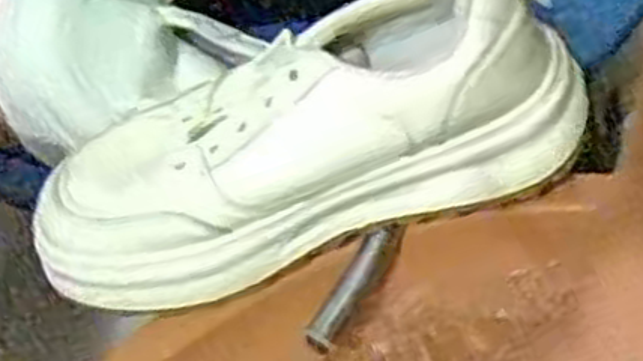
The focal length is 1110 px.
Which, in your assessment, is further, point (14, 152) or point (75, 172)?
point (14, 152)

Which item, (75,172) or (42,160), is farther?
(42,160)

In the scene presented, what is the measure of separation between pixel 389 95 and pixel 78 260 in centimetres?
15.3

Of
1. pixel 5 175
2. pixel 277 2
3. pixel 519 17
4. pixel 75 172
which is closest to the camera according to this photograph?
pixel 519 17

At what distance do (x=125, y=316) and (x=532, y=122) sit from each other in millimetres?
200

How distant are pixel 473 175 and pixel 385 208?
0.135ft

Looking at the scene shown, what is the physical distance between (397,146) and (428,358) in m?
0.12

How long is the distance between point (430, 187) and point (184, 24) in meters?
0.18

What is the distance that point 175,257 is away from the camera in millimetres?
473

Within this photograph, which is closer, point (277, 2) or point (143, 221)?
point (143, 221)

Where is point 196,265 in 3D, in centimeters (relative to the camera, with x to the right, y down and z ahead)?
(-5.3, 3.6, 47.7)

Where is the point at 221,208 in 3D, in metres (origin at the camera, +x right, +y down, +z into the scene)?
(-0.041, 0.011, 0.463)

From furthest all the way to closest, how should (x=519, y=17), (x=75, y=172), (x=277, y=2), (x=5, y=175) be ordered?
(x=277, y=2), (x=5, y=175), (x=75, y=172), (x=519, y=17)

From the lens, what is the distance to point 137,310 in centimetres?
49.4

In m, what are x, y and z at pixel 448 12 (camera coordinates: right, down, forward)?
(0.057, -0.075, 0.493)

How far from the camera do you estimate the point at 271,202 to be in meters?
0.46

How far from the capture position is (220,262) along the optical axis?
47.8cm

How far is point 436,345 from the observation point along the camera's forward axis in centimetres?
51.6

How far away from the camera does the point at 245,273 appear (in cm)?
48.6

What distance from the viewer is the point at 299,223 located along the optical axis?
0.47 m

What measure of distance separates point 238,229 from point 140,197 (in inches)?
1.70

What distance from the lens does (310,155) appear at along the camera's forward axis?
449 mm

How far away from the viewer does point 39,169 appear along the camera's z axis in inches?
22.62
